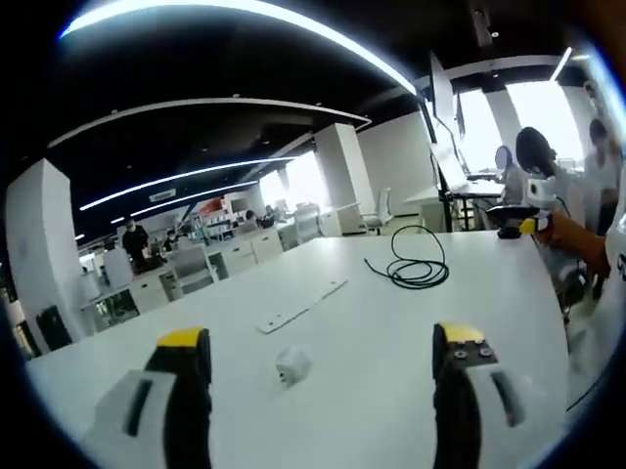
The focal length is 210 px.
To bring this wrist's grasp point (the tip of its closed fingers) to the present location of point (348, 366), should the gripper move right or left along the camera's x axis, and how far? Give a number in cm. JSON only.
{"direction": "right", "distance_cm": 5.3}

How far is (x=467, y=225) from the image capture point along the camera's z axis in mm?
1522

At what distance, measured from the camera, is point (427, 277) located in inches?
18.53

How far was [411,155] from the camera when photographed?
4419mm

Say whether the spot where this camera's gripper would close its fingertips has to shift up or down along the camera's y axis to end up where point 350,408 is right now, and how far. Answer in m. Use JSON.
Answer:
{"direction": "down", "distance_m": 0.178}

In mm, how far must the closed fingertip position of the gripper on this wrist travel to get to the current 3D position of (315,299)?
425

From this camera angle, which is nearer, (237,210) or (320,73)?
(320,73)

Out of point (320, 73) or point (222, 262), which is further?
point (320, 73)

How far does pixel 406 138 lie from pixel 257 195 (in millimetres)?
4737

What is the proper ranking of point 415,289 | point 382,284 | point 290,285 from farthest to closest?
point 290,285
point 382,284
point 415,289

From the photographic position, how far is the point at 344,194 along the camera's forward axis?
15.039ft

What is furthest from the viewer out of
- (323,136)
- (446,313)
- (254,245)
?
(323,136)

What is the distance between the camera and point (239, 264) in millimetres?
2260

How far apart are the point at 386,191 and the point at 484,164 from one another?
273.1 cm

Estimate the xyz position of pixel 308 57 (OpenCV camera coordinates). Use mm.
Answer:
(-111, -2346, 1994)

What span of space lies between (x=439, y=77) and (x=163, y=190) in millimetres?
6553

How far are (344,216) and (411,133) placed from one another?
108.80 inches

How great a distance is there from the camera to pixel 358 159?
454.1 centimetres

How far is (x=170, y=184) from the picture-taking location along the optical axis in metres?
4.56

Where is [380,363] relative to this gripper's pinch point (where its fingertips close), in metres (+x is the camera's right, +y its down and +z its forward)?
(0.101, 0.151, 0.135)

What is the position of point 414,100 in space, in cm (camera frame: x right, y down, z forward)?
(225.7, -308.7, 365.0)

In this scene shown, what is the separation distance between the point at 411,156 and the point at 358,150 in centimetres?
133.1

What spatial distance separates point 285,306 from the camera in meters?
0.53

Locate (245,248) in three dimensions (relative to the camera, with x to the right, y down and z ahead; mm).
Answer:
(-856, 184, 2350)

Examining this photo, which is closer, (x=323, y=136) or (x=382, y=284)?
(x=382, y=284)

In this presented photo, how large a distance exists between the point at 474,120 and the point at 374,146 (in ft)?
9.31

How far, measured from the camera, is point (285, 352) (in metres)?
0.29
